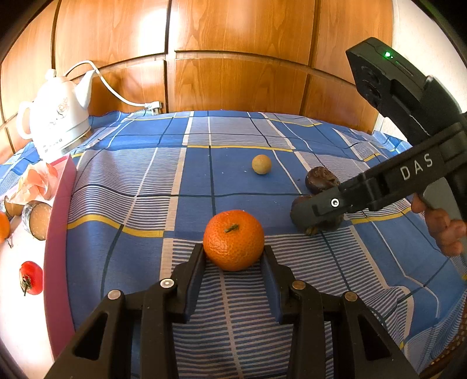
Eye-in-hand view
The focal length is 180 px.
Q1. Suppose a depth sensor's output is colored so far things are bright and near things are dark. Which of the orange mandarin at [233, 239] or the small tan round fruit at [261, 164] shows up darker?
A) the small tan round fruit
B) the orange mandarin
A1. B) the orange mandarin

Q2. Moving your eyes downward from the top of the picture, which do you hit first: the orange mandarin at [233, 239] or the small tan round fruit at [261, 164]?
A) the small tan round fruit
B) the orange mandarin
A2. A) the small tan round fruit

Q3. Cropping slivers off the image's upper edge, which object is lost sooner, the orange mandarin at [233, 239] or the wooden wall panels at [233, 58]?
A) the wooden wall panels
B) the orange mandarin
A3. A) the wooden wall panels

